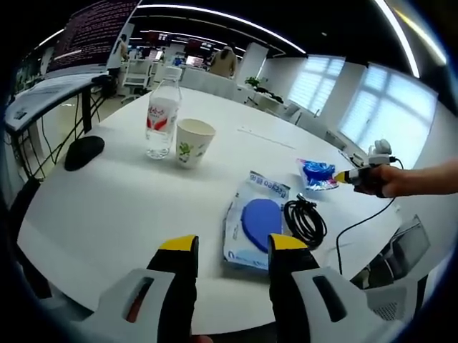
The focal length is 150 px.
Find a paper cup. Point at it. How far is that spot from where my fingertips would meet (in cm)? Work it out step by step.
Where the fingertips would meet: pixel (230, 228), depth ≈ 12.4 cm
Paper cup: pixel (195, 133), depth ≈ 23.7 cm
Ahead = object depth − fingertip depth = 23.7 − 12.4 = 11.3 cm
Right of the fingertips ≈ -6.0 cm
Down from the fingertips ≈ -11.0 cm
Total distance = √(ahead² + right² + down²) = √(11.3² + (-6.0)² + (-11.0)²) = 16.9 cm
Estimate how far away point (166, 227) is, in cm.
17.6
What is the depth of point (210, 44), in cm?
244.8
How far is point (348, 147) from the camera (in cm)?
212.4
